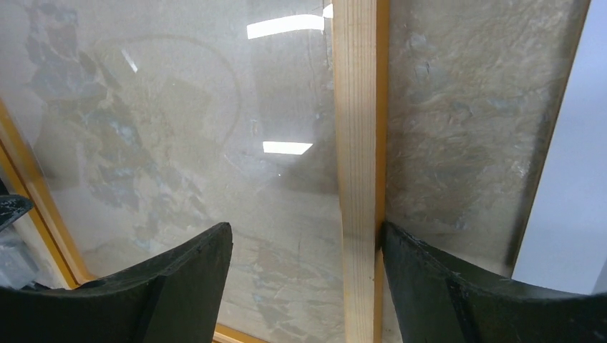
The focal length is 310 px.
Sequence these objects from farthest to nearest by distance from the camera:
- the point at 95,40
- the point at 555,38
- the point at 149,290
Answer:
the point at 95,40 → the point at 555,38 → the point at 149,290

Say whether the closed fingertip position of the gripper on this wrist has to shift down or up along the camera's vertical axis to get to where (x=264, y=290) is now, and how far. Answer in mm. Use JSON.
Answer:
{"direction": "down", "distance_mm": 53}

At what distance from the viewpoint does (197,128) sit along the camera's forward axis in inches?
6.85

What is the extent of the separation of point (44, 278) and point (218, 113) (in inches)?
15.98

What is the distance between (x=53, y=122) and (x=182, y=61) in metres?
0.15

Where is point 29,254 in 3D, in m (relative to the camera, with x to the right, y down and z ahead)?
(-0.345, 0.097, 0.378)

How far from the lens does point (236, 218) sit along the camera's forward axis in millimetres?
194

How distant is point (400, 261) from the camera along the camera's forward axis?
11.8 centimetres

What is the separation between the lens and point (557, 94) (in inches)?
3.96

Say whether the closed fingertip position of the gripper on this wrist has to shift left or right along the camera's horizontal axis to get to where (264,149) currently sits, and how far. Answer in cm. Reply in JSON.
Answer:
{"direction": "left", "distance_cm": 2.1}

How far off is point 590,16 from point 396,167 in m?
0.08

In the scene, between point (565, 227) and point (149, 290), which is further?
point (565, 227)

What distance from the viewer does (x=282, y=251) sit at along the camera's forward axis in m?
0.19

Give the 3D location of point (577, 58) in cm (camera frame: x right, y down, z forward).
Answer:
(8.1, -3.5, 9.2)

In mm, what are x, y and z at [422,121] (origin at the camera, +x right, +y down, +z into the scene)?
(45, -21, 122)

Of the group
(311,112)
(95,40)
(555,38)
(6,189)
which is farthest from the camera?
(6,189)

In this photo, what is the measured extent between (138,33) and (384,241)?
16.4 centimetres

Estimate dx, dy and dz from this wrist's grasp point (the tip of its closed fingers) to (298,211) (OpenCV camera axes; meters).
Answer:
(-0.004, -0.007, 0.021)

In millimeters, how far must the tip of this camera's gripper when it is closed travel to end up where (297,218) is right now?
24

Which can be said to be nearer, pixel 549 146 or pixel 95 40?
pixel 549 146

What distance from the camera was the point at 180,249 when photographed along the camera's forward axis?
106mm

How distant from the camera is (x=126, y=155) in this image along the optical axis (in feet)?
0.70

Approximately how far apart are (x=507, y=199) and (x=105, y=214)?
0.944ft

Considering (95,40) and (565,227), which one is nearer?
(565,227)

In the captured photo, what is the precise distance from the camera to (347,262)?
0.503ft

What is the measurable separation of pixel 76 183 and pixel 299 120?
0.23 meters

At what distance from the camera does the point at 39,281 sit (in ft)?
1.33
